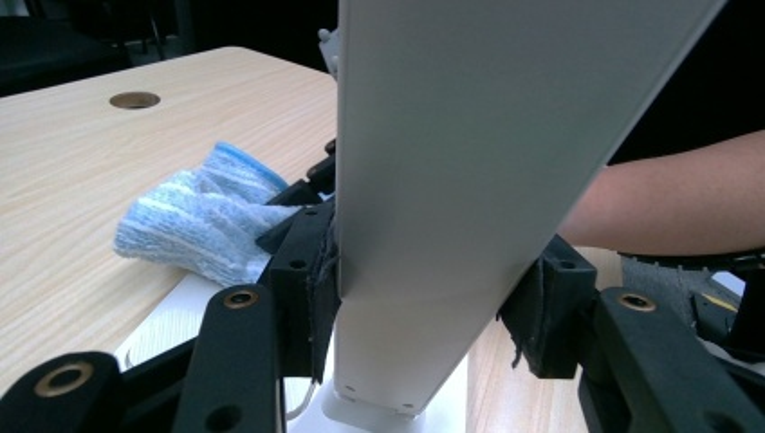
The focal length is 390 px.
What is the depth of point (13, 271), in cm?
23.2
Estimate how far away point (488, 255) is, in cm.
7.7
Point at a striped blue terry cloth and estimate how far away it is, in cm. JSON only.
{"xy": [192, 226], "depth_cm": 21.6}
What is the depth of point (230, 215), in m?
0.23
